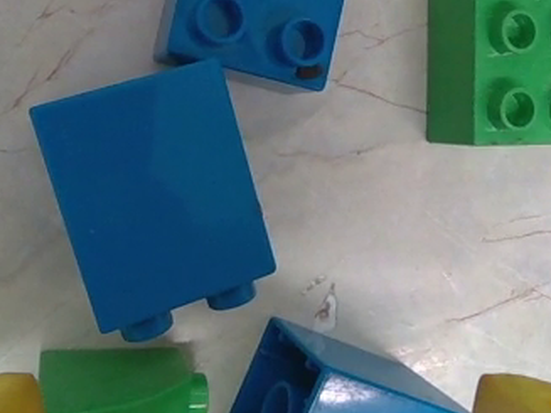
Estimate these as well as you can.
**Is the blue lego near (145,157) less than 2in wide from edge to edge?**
yep

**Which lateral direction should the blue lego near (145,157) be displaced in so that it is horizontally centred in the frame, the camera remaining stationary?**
right

